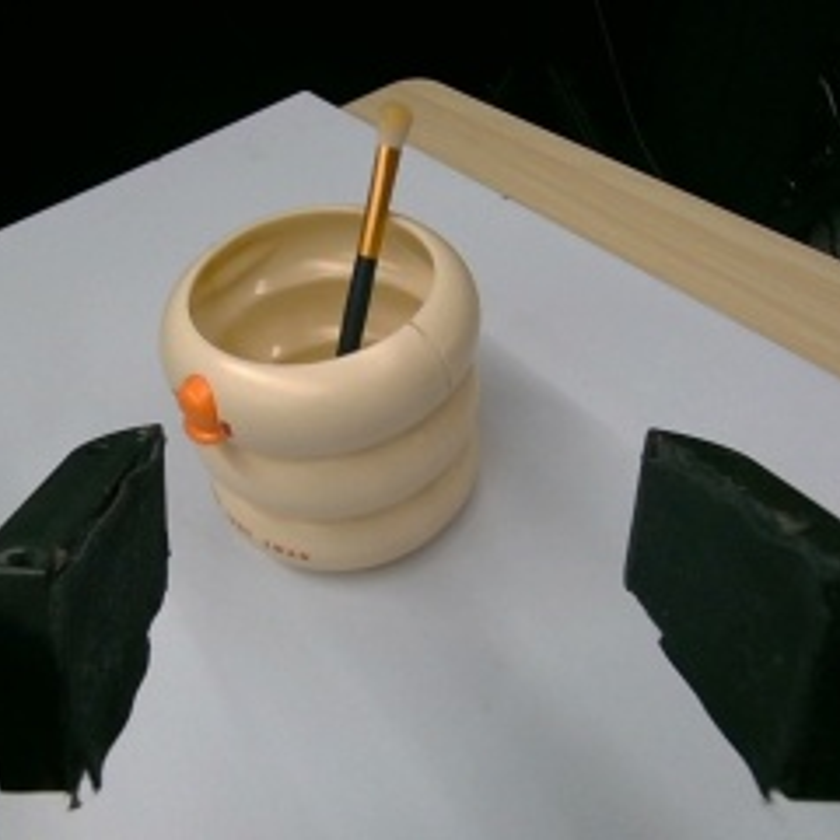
Planning a pinch grasp on the cup: how wide is it?
98 millimetres
